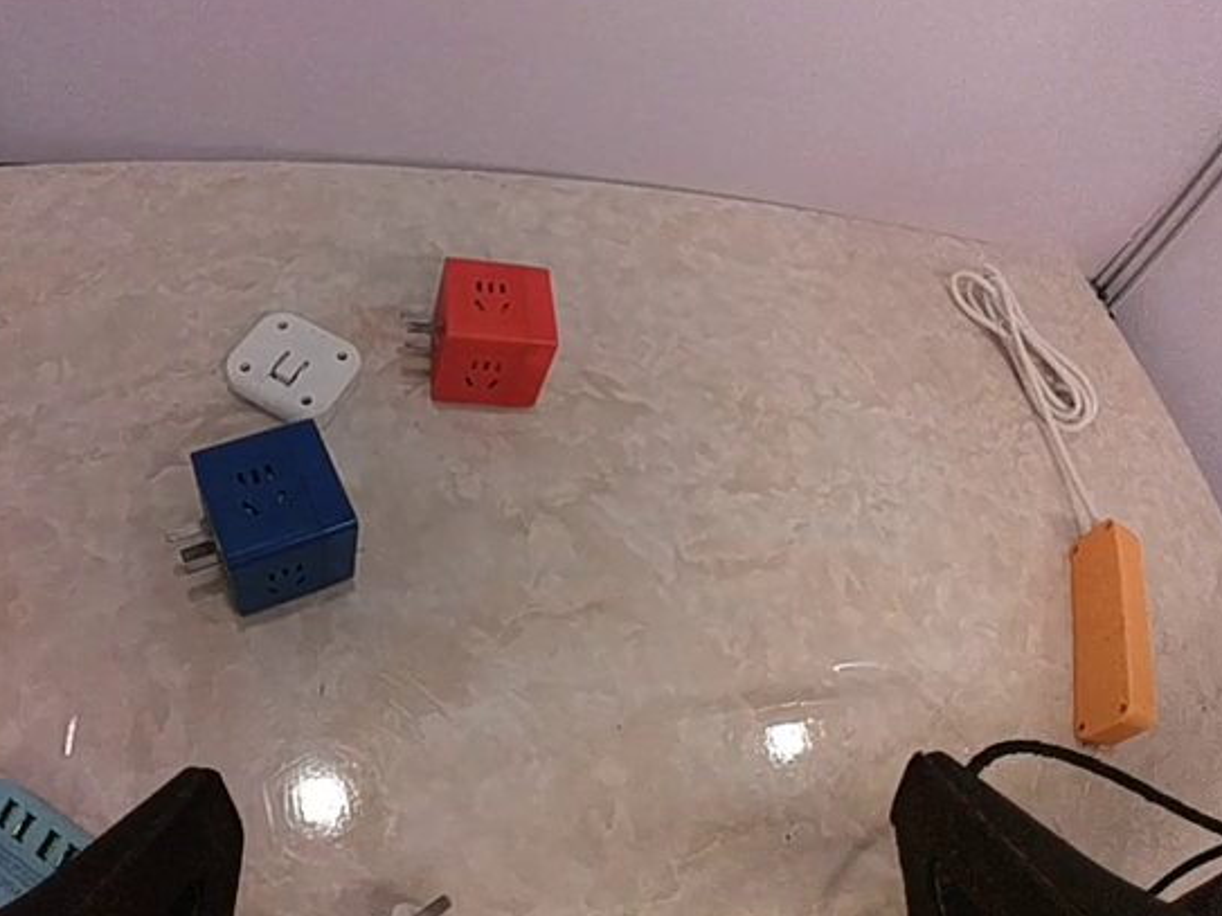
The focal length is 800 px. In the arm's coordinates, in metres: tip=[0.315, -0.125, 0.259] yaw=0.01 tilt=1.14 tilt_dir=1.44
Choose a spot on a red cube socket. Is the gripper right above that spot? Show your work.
Red cube socket: at (493, 340)
Spot straight below the gripper: (394, 902)
Error right in the image ~ 0.025 m
Error up in the image ~ 0.261 m
Image right, in the arm's axes = (cos(yaw), sin(yaw)) = (cos(0.01), sin(0.01)) = (1.000, 0.010)
Image up, in the arm's axes = (-sin(yaw), cos(yaw)) = (-0.010, 1.000)
Move = error right * image right + error up * image up = 0.025 * (1.000, 0.010) + 0.261 * (-0.010, 1.000) = (0.022, 0.261) m
Goal = tip + move = (0.315, -0.125) + (0.022, 0.261) = (0.337, 0.136) m
Length of the move = sqrt(0.022**2 + 0.261**2) = 0.262 m
Lined up (within 0.02 m)? 0.262 >= 0.02, so no
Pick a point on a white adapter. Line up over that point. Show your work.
White adapter: at (289, 367)
Spot straight below the gripper: (394, 902)
Error right in the image ~ -0.079 m
Error up in the image ~ 0.257 m
Image right, in the arm's axes = (cos(yaw), sin(yaw)) = (cos(0.01), sin(0.01)) = (1.000, 0.010)
Image up, in the arm's axes = (-sin(yaw), cos(yaw)) = (-0.010, 1.000)
Move = error right * image right + error up * image up = -0.079 * (1.000, 0.010) + 0.257 * (-0.010, 1.000) = (-0.082, 0.256) m
Goal = tip + move = (0.315, -0.125) + (-0.082, 0.256) = (0.233, 0.131) m
Length of the move = sqrt((-0.082)**2 + 0.256**2) = 0.269 m
Lined up already (within 0.02 m)? 0.269 >= 0.02, so no
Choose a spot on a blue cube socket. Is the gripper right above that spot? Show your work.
Blue cube socket: at (273, 496)
Spot straight below the gripper: (394, 902)
Error right in the image ~ -0.067 m
Error up in the image ~ 0.153 m
Image right, in the arm's axes = (cos(yaw), sin(yaw)) = (cos(0.01), sin(0.01)) = (1.000, 0.010)
Image up, in the arm's axes = (-sin(yaw), cos(yaw)) = (-0.010, 1.000)
Move = error right * image right + error up * image up = -0.067 * (1.000, 0.010) + 0.153 * (-0.010, 1.000) = (-0.069, 0.152) m
Goal = tip + move = (0.315, -0.125) + (-0.069, 0.152) = (0.246, 0.027) m
Length of the move = sqrt((-0.069)**2 + 0.152**2) = 0.167 m
Lined up (within 0.02 m)? 0.167 >= 0.02, so no
